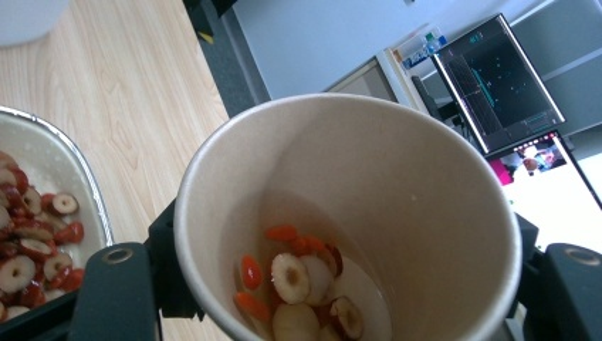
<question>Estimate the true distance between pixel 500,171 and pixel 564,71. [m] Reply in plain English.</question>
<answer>The Euclidean distance from pixel 500,171 to pixel 564,71 measures 0.67 m.</answer>
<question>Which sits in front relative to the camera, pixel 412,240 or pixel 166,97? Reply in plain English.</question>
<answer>Between pixel 412,240 and pixel 166,97, the one that comes first in depth is pixel 412,240.</answer>
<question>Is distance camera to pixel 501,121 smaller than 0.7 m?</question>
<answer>no</answer>
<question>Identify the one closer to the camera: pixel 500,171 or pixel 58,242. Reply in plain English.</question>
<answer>Between pixel 500,171 and pixel 58,242, the one closer to the camera is pixel 58,242.</answer>
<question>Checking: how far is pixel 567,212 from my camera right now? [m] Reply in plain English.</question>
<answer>The distance from the camera to pixel 567,212 is 1.40 m.</answer>
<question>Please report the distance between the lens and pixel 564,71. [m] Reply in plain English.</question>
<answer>Pixel 564,71 has a depth from the camera of 1.62 m.</answer>
